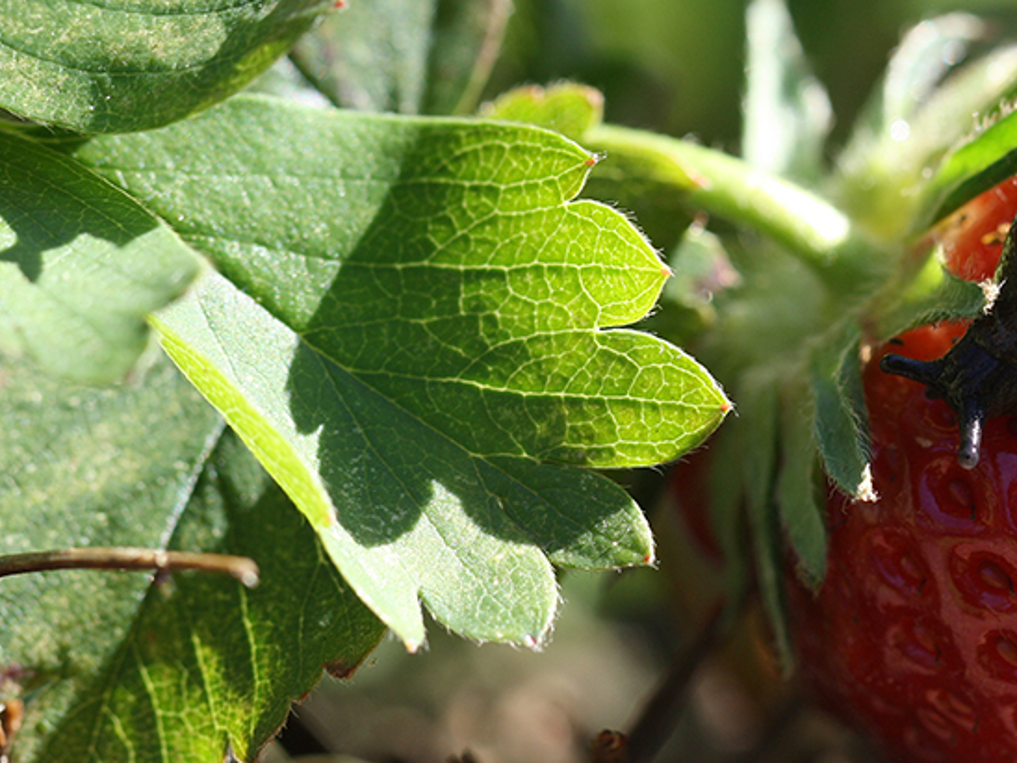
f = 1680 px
At what distance from the camera does point x=104, y=479 appear? Reply in plain English.
The camera sees point x=104, y=479 at a depth of 0.072m.
What's the camera's distance to the strawberry stem at x=739, y=193? Reply in plain English.
In this image, the depth of the strawberry stem at x=739, y=193 is roughly 0.083m.
Can you estimate how far the strawberry stem at x=739, y=193 is from the green leaf at x=422, y=344? Reply in plain English.
The green leaf at x=422, y=344 and the strawberry stem at x=739, y=193 sit about 0.022m from each other.
